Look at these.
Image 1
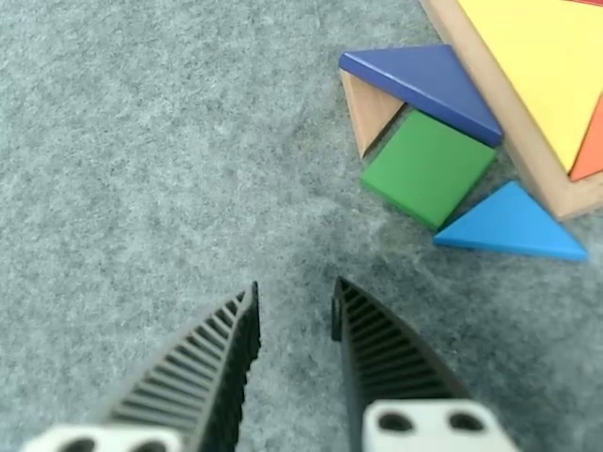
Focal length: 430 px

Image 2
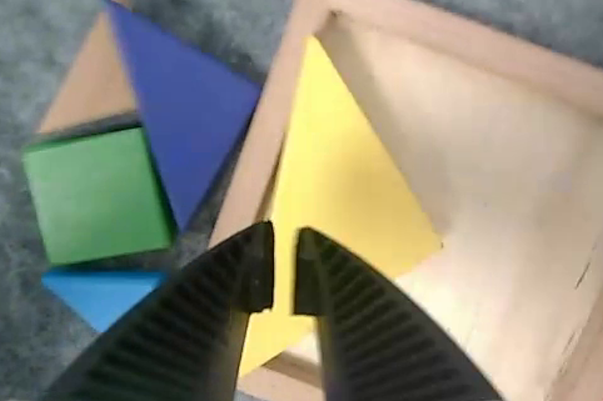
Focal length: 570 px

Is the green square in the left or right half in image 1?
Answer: Right
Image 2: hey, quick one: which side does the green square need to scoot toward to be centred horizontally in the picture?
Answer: Right
